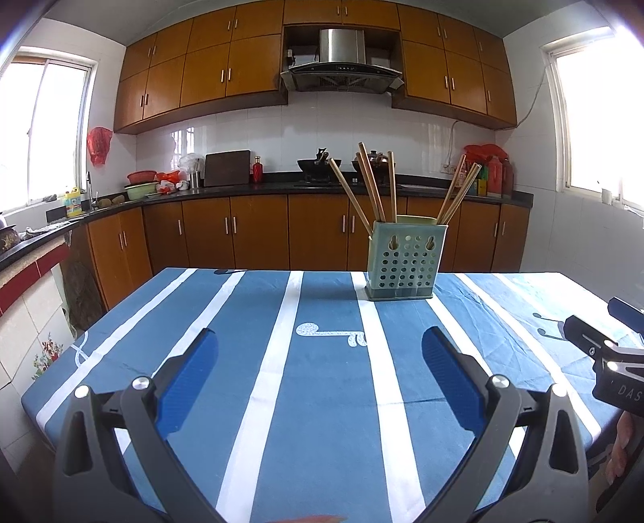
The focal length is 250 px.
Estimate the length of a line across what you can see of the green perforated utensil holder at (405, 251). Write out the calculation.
Physical span ≈ 15.9 cm
Edge pixels: (402, 299), (410, 215)
Apparent span = sqrt((410 - 402)^2 + (299 - 215)^2) = 84 px
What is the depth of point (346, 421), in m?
0.204
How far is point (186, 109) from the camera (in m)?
1.508
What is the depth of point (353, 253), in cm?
163.3
